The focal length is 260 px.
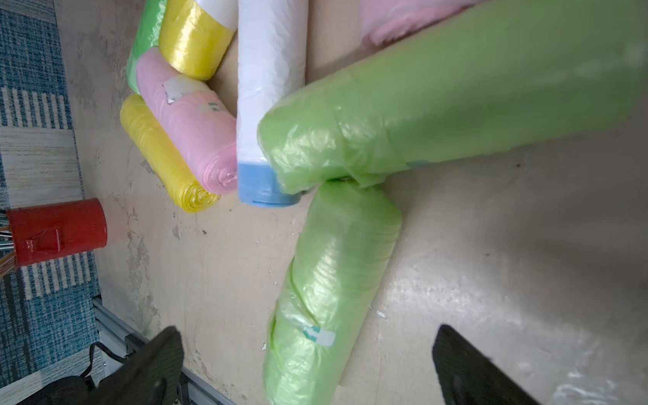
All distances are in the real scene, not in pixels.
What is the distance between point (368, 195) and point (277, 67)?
8.8 cm

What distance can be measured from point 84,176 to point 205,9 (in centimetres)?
52.3

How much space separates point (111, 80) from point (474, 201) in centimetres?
47.8

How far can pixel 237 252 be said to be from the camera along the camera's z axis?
24.8 centimetres

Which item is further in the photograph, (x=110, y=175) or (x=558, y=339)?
(x=110, y=175)

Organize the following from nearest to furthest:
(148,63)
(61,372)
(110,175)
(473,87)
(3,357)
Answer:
1. (473,87)
2. (148,63)
3. (110,175)
4. (3,357)
5. (61,372)

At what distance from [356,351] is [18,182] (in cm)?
70.7

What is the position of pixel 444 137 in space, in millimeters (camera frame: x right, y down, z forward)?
(45, -23, 101)

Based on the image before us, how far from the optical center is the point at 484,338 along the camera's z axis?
0.143 meters

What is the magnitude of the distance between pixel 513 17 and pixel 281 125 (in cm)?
9.6

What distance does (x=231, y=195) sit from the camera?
0.243m

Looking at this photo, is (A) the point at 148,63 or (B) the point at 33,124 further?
(B) the point at 33,124

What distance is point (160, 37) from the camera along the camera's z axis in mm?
195

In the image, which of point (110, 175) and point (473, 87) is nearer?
point (473, 87)

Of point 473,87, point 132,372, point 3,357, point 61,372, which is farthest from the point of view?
point 61,372

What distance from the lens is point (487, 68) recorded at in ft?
0.291

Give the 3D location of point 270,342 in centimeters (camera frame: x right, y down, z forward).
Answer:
(-3.6, 8.6, 17.0)

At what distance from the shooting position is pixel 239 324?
0.262 meters

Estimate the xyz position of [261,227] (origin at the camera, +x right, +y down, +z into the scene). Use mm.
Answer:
(-56, 20, 225)

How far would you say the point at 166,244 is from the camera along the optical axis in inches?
12.91

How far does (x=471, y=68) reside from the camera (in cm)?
9.1

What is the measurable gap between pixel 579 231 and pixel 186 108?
238mm

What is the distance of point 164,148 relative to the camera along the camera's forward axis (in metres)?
0.226
